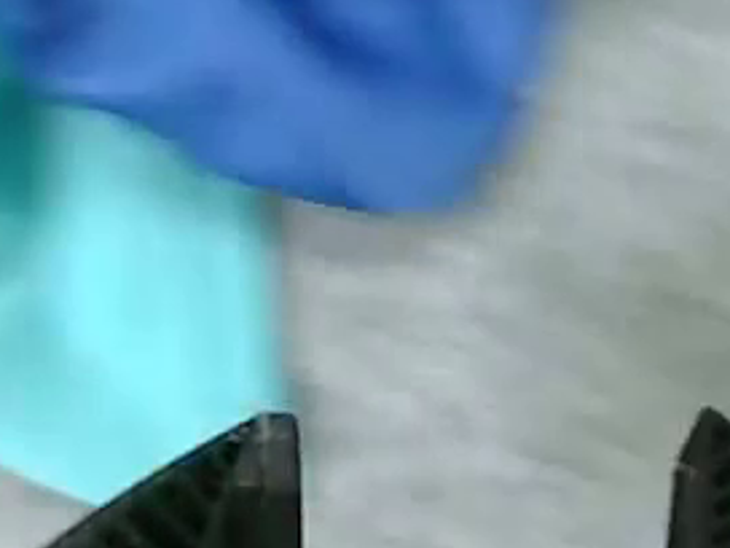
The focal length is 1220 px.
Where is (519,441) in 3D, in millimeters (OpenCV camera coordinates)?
(26, 28, 207)

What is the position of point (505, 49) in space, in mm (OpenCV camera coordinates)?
(23, -37, 202)

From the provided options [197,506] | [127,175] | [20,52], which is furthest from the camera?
[127,175]

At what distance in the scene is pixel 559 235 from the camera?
0.684 ft

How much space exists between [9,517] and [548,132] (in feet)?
0.37

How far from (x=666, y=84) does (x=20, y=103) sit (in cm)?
10.8

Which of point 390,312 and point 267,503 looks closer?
point 267,503

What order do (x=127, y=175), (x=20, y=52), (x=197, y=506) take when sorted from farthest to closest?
(x=127, y=175) → (x=20, y=52) → (x=197, y=506)

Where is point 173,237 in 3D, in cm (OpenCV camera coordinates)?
(-3.2, -0.6, 20.2)

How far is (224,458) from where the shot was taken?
120 mm

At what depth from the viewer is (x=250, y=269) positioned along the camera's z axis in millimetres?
203

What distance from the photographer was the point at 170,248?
7.93 inches

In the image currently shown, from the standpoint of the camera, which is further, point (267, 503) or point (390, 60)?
point (390, 60)

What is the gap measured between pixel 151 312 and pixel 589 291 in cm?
7.4

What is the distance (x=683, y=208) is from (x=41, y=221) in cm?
10.7

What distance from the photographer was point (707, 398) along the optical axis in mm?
208

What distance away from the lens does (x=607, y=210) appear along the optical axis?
0.684ft

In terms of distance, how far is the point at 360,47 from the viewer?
193mm

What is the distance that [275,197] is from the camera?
208 mm

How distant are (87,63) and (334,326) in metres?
0.06

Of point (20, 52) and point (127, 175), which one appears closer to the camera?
point (20, 52)

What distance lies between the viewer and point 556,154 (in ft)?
0.69
